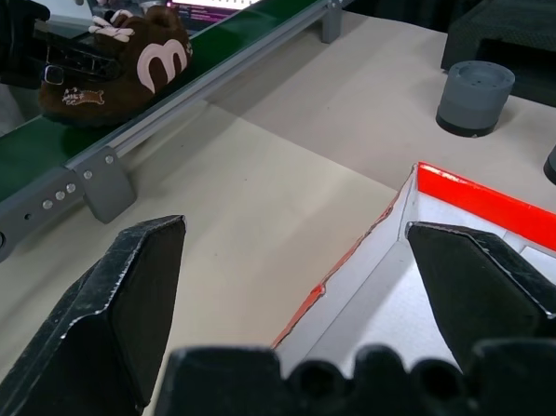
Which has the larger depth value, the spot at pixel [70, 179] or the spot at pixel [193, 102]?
the spot at pixel [193, 102]
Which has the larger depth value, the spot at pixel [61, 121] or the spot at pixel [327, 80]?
the spot at pixel [327, 80]
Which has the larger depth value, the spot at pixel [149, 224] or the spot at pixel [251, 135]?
the spot at pixel [251, 135]
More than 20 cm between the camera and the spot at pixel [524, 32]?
yes
